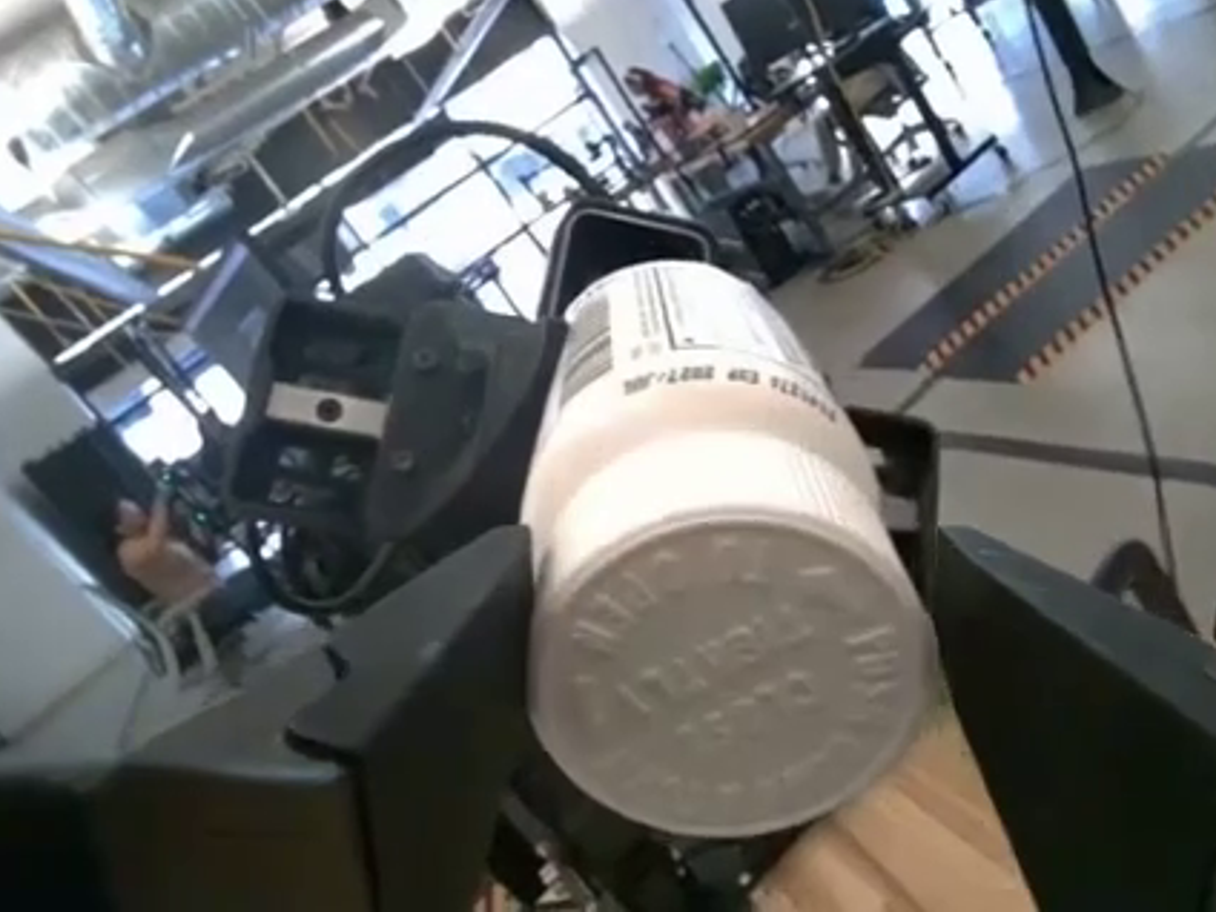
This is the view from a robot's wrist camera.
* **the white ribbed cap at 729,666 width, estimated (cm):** 4.0
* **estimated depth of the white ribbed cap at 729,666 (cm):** 9.5
